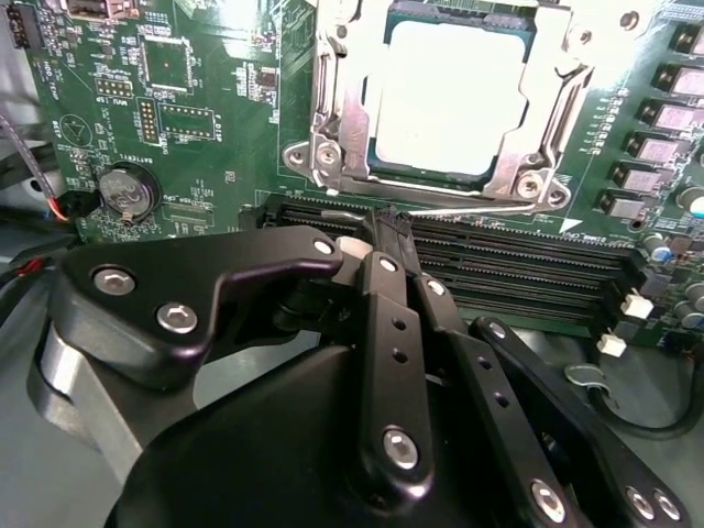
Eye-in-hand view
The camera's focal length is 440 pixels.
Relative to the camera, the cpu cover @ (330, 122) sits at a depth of 6 in.
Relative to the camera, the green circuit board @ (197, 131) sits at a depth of 6 in.
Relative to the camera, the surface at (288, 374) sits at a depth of 3 in.
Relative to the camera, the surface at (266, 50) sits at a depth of 5 in.
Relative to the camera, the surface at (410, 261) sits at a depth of 5 in.
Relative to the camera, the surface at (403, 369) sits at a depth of 3 in.
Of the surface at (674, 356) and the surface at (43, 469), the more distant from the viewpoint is the surface at (674, 356).
